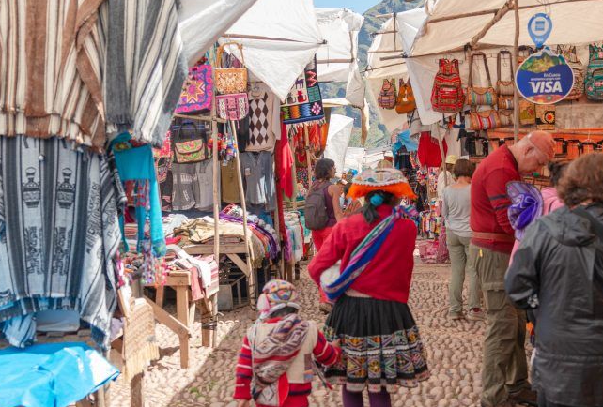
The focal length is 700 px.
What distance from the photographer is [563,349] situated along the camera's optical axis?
108 inches

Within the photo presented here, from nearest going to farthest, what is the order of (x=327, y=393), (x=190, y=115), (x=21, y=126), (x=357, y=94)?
(x=21, y=126) < (x=327, y=393) < (x=190, y=115) < (x=357, y=94)

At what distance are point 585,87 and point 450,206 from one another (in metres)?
2.16

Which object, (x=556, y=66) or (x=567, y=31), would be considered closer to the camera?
(x=556, y=66)

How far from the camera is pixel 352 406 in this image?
3.99m

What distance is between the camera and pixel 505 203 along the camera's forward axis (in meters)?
4.37

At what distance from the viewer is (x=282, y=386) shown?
3548 millimetres

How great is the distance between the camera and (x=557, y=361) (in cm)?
275

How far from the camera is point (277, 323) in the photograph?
3.52 metres

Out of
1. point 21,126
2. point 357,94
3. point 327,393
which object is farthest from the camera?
point 357,94

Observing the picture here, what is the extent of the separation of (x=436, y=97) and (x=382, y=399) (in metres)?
4.90

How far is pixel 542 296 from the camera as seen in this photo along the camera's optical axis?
282 centimetres

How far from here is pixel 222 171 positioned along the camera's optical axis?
9431 mm

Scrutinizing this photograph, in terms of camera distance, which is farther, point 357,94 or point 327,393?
point 357,94

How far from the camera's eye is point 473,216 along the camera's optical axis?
4.77 m

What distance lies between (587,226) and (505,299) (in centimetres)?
187

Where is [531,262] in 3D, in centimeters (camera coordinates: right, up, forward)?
(93, -24, 279)

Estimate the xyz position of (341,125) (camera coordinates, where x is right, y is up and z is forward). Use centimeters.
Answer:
(118, 232, 2046)

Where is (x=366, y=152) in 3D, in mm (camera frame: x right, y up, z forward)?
(2925, 2292, 30936)

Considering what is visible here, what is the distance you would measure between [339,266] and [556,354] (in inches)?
55.9

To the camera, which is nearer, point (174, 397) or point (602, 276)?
point (602, 276)

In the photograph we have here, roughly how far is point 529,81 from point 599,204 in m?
3.12

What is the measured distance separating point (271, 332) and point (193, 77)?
5206 mm
